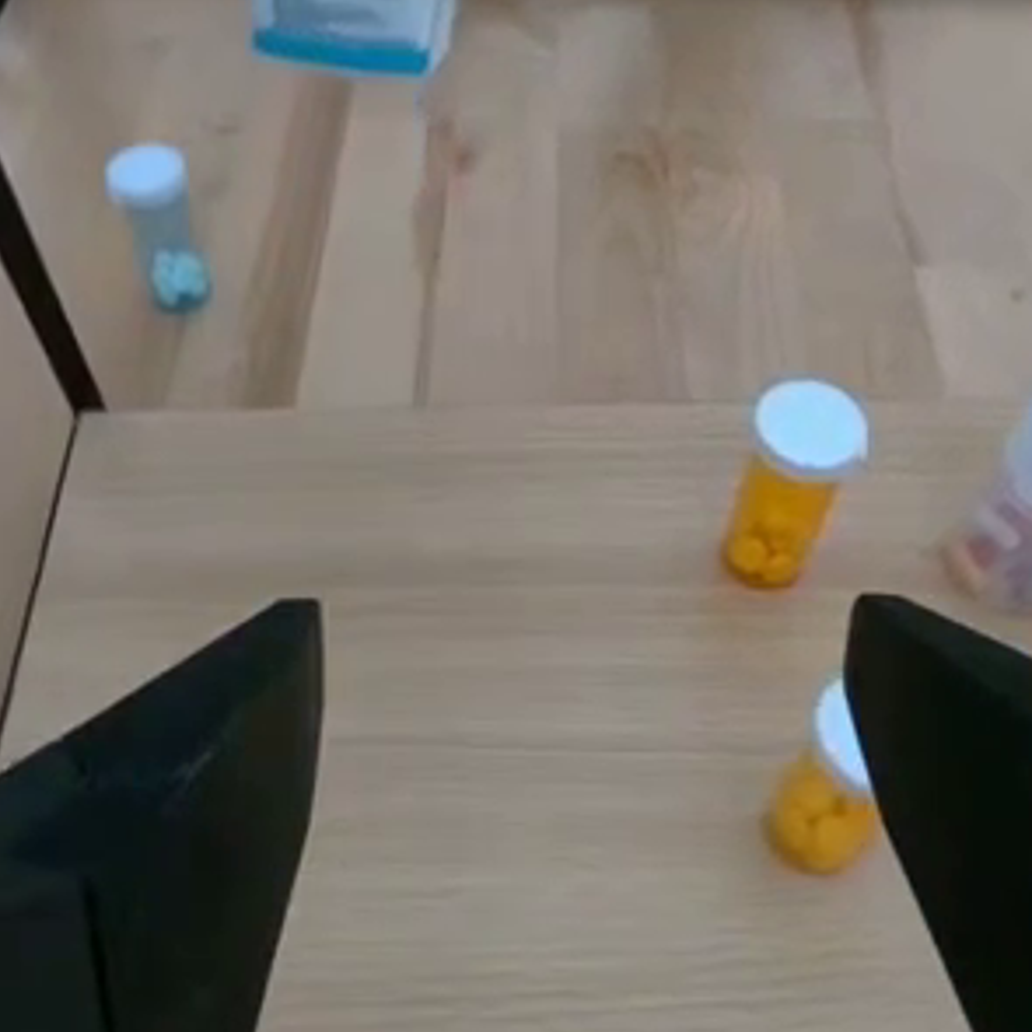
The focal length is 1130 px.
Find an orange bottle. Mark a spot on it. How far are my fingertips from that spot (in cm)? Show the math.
Where the fingertips would meet: at (585, 641), depth ≈ 10.9 cm
Orange bottle: at (813, 439), depth ≈ 26.4 cm
Ahead = object depth - fingertip depth = 26.4 - 10.9 = 15.5 cm
Right of the fingertips ≈ 6.8 cm
Down from the fingertips ≈ -2.1 cm
Total distance = √(ahead² + right² + down²) = √(15.5² + 6.8² + (-2.1)²) = 17.1 cm
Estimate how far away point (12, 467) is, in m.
0.394
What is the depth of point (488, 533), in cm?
32.2
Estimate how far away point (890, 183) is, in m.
0.479
